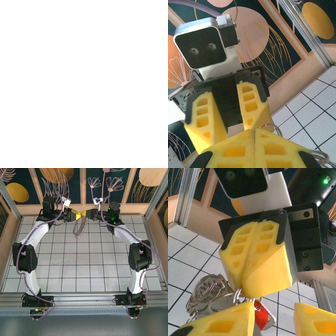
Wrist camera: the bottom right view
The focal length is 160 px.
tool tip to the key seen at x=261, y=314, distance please Approx. 2.1 centimeters
